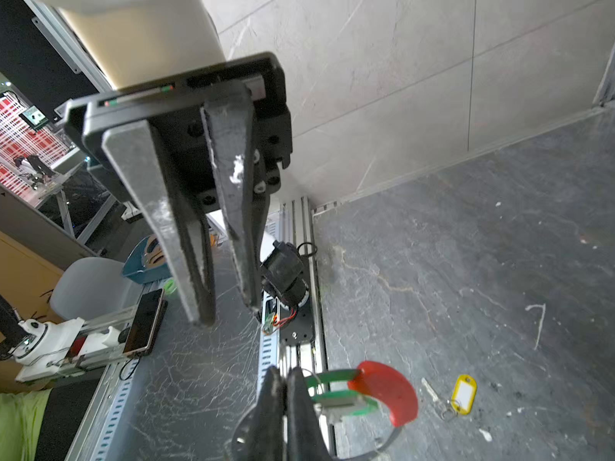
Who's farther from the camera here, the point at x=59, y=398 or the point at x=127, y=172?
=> The point at x=59, y=398
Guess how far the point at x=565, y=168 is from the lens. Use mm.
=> 538 mm
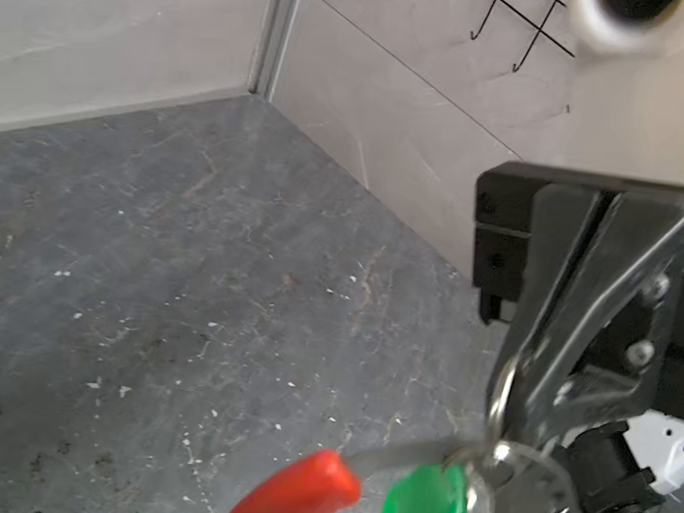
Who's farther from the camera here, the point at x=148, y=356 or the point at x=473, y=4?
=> The point at x=473, y=4
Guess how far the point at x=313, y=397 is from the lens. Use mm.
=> 551 mm
